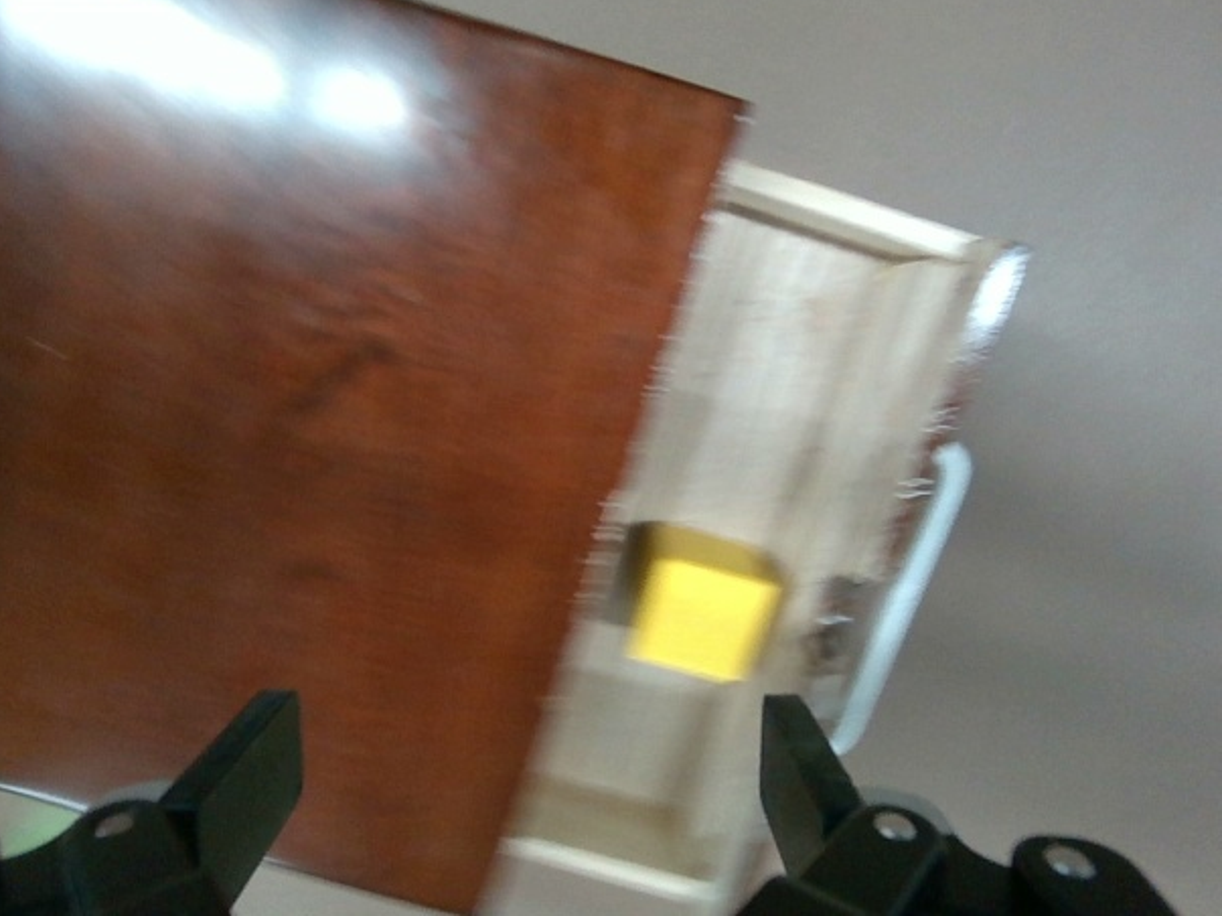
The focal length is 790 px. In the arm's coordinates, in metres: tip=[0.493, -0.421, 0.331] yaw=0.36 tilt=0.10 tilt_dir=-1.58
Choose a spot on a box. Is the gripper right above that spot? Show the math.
Box: at (292, 452)
Where the gripper would land: (565, 541)
Gap right in the image ~ -0.100 m
Gap up in the image ~ 0.035 m
Image right, in the arm's axes = (cos(yaw), sin(yaw)) = (cos(0.36), sin(0.36)) = (0.936, 0.352)
Image up, in the arm's axes = (-sin(yaw), cos(yaw)) = (-0.352, 0.936)
Move = gap right * image right + gap up * image up = -0.100 * (0.936, 0.352) + 0.035 * (-0.352, 0.936) = (-0.106, -0.002) m
Target = tip + move = (0.493, -0.421) + (-0.106, -0.002) = (0.387, -0.423) m
Distance to move = sqrt((-0.106)**2 + (-0.002)**2) = 0.106 m
Lined up (within 0.02 m)? 0.106 >= 0.02, so no
